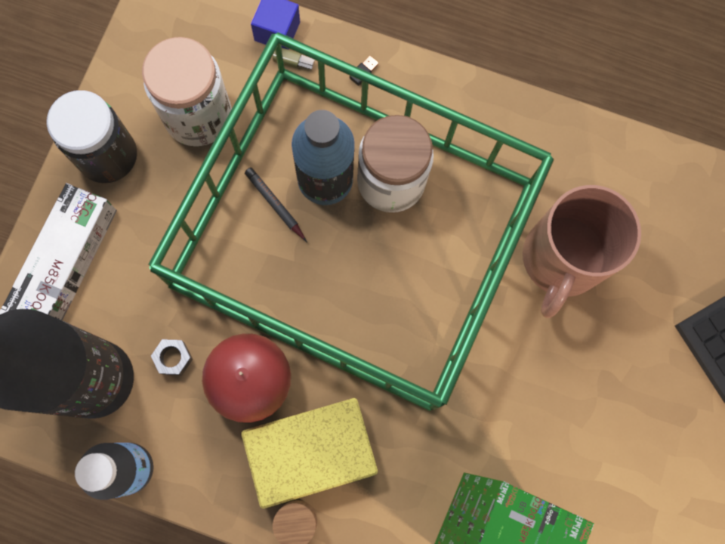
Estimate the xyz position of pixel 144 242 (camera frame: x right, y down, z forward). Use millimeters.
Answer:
(-219, -29, 814)

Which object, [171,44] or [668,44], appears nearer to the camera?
[171,44]

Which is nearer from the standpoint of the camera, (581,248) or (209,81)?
(209,81)

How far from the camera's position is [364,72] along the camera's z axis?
0.764 m

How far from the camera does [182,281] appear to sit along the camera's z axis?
71.8 cm

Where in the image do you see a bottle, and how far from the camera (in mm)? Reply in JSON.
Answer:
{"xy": [114, 470], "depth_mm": 668}

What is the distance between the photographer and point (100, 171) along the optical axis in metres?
0.785

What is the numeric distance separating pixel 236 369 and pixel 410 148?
253 millimetres

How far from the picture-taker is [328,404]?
78.6 cm

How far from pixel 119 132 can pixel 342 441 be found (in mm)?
356

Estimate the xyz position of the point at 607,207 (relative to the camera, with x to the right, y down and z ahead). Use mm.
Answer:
(230, -61, 761)

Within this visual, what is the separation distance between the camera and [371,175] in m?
0.751

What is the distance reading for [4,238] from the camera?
1.695 meters

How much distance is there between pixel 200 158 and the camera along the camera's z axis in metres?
0.834

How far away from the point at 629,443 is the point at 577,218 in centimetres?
22.6

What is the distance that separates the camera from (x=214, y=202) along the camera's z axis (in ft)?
2.669

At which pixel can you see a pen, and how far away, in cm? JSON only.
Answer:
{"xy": [274, 202], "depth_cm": 81.6}

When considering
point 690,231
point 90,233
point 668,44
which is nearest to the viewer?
point 90,233

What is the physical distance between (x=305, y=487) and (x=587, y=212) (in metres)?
0.377
